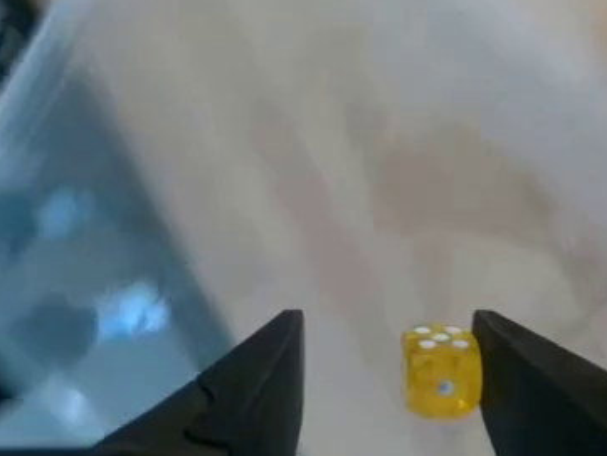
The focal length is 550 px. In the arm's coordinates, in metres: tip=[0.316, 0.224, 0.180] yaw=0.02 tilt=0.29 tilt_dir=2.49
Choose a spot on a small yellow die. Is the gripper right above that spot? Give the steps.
Small yellow die: pixel (443, 372)
Going straight down, the gripper lands at: (397, 335)
Offset right in the picture: about 0.010 m
Offset up in the picture: about -0.002 m
Picture right, in the arm's axes = (cos(yaw), sin(yaw)) = (cos(0.02), sin(0.02)) = (1.000, 0.020)
Picture up, in the arm's axes = (-sin(yaw), cos(yaw)) = (-0.020, 1.000)
Move = offset right * picture right + offset up * picture up = 0.010 * (1.000, 0.020) + (-0.002) * (-0.020, 1.000) = (0.010, -0.002) m
New position = tip + move = (0.316, 0.224) + (0.010, -0.002) = (0.326, 0.222) m
Distance to move = sqrt(0.010^2 + (-0.002)^2) = 0.010 m
Lined up (within 0.02 m)? 0.010 < 0.02, so yes
